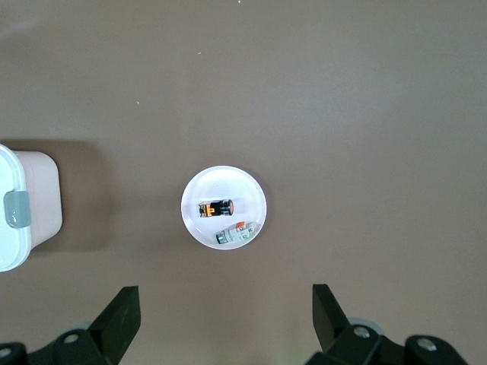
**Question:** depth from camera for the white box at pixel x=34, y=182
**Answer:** 562 mm

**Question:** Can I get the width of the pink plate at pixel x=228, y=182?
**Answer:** 185 mm

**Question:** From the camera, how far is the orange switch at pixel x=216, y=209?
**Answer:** 615 mm

